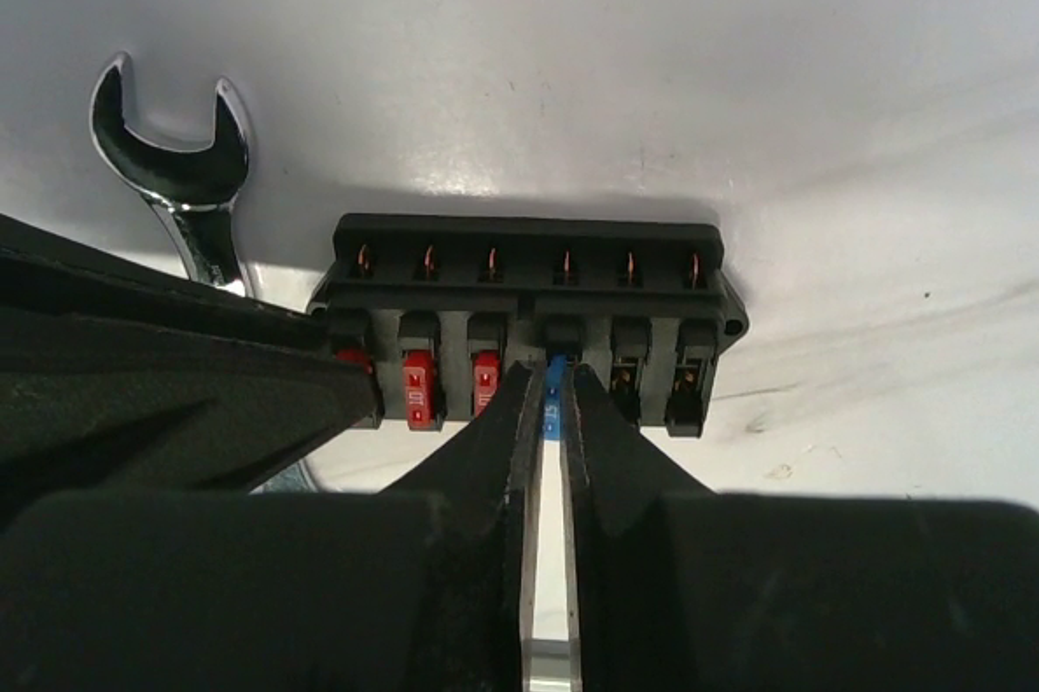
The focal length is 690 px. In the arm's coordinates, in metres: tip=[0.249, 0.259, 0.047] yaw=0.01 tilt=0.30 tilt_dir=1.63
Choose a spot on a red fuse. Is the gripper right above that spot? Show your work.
Red fuse: at (422, 416)
Going straight down, the gripper lands at: (541, 346)
Error right in the picture ≈ -0.028 m
Error up in the picture ≈ -0.015 m
Picture right, in the arm's axes = (cos(yaw), sin(yaw)) = (cos(0.01), sin(0.01)) = (1.000, 0.010)
Picture up, in the arm's axes = (-sin(yaw), cos(yaw)) = (-0.010, 1.000)
Move = error right × picture right + error up × picture up = -0.028 × (1.000, 0.010) + (-0.015) × (-0.010, 1.000) = (-0.028, -0.015) m
Goal = tip + move = (0.249, 0.259) + (-0.028, -0.015) = (0.221, 0.244) m
Length of the move = √((-0.028)² + (-0.015)²) = 0.032 m
Lined up (within 0.02 m)? 0.032 ≥ 0.02, so no
